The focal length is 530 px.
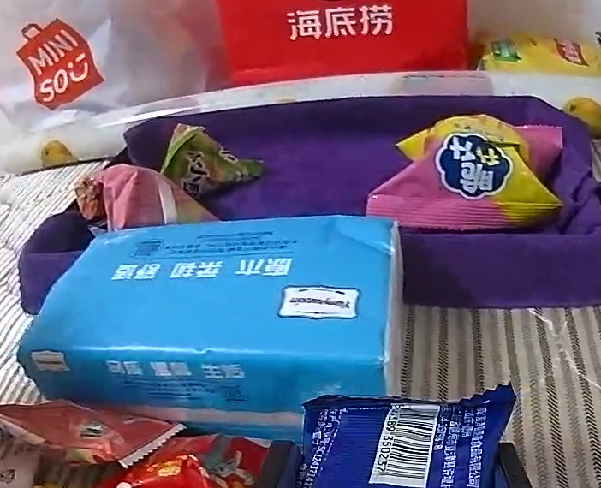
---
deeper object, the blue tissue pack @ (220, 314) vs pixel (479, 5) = pixel (479, 5)
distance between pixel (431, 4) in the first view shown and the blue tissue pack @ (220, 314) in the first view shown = 352 mm
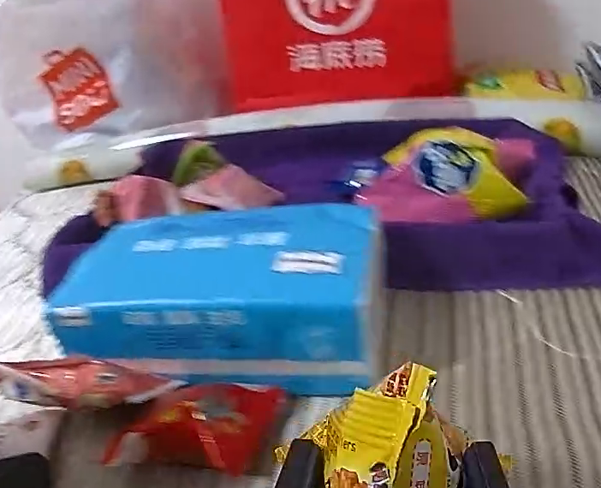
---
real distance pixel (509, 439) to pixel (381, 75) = 394 mm
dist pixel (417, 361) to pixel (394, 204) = 108 mm
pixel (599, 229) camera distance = 266 mm
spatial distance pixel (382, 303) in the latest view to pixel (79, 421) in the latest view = 166 mm
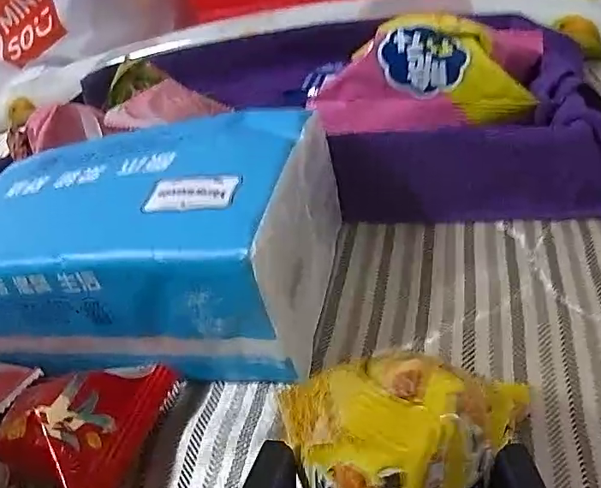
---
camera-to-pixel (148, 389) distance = 152 mm
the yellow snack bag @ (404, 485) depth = 82 mm
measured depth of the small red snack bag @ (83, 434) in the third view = 130 mm
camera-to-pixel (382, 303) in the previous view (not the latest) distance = 263 mm
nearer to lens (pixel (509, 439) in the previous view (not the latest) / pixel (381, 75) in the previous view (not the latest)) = pixel (509, 439) in the previous view (not the latest)
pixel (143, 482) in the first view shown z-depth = 164 mm
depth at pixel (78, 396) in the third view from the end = 202 mm
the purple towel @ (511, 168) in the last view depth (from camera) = 190 mm
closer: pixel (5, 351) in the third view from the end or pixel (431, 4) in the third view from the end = pixel (5, 351) in the third view from the end
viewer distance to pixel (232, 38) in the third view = 393 mm
